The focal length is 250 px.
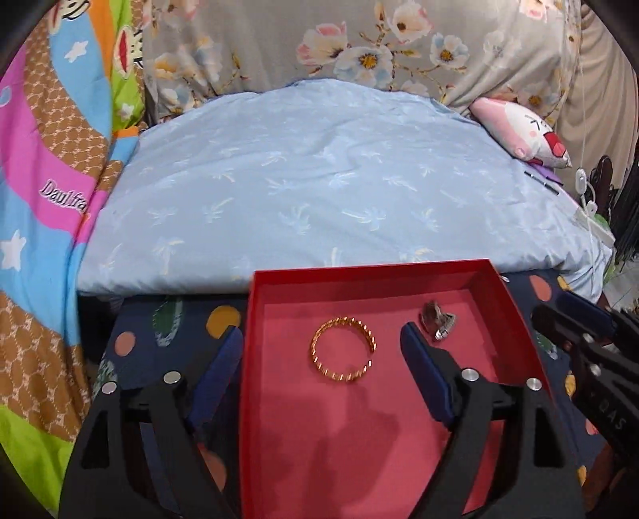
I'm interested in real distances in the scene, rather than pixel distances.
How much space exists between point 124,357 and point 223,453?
0.147 meters

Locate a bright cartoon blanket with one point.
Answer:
(48, 160)

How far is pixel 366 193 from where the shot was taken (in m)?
0.315

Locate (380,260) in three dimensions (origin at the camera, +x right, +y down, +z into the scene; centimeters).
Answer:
(6.0, 0.1, 23.6)

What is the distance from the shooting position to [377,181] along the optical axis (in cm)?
33.9

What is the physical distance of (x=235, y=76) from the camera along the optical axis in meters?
0.672

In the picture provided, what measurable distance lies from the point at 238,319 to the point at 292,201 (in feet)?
0.505

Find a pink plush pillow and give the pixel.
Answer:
[523, 132]

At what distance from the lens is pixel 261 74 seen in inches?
27.02

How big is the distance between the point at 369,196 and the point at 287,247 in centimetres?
13.8

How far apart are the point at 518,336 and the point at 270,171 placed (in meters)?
0.378

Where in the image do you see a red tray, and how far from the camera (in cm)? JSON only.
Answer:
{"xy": [372, 272], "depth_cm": 21.5}

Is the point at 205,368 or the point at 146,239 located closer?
the point at 205,368

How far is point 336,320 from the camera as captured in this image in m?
0.222

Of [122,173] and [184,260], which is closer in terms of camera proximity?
[184,260]

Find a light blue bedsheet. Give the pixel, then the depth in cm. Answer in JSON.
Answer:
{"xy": [320, 180], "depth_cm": 33.2}

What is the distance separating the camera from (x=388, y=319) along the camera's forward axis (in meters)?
0.226

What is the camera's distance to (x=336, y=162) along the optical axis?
0.375 meters

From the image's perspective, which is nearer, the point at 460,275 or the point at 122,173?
the point at 460,275

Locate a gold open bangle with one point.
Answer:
[344, 349]

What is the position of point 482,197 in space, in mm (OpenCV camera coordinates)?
(279, -106, 345)

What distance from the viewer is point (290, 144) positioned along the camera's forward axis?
0.425 m
